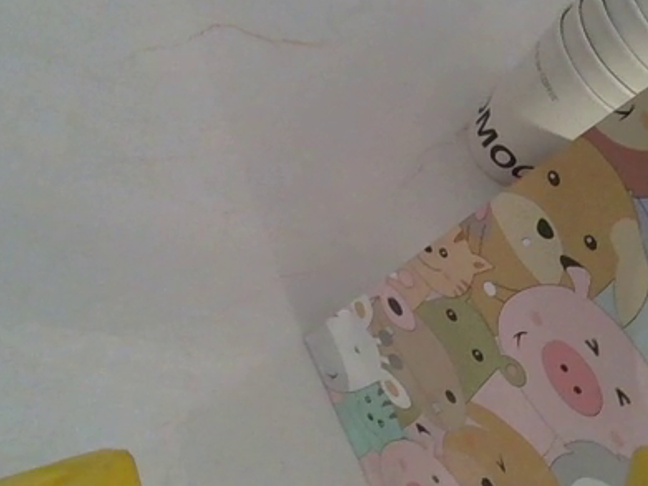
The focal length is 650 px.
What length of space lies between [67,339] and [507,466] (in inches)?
7.66

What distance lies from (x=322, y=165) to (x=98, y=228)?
0.449ft

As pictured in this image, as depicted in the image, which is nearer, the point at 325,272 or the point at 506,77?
the point at 325,272

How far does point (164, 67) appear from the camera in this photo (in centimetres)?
37.6

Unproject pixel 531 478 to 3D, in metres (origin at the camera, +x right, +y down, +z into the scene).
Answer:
(0.077, 0.087, 0.236)

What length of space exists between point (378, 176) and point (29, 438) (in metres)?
0.241

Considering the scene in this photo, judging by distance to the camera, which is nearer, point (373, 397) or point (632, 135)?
point (632, 135)

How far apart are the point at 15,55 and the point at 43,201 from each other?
83 mm

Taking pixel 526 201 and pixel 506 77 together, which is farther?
pixel 506 77

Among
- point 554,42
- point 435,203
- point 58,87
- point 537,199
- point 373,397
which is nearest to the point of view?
point 537,199

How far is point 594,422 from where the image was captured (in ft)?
0.670

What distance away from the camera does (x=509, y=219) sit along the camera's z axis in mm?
207

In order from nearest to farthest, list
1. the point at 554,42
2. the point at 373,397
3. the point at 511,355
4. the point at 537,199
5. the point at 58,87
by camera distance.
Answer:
1. the point at 537,199
2. the point at 511,355
3. the point at 373,397
4. the point at 58,87
5. the point at 554,42

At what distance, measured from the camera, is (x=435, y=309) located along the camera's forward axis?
0.826 feet

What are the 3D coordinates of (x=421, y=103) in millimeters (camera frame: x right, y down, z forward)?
(69, -98, 457)

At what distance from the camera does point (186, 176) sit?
354 millimetres

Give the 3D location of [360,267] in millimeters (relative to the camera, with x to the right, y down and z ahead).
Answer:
(22, 14, 377)

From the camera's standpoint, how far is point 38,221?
311 mm

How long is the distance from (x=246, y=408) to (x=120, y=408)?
0.189ft

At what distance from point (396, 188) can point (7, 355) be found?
237 millimetres

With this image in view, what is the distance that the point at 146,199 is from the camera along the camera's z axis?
33.8 cm

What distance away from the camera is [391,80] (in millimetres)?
454

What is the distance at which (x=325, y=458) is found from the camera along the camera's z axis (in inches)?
12.70
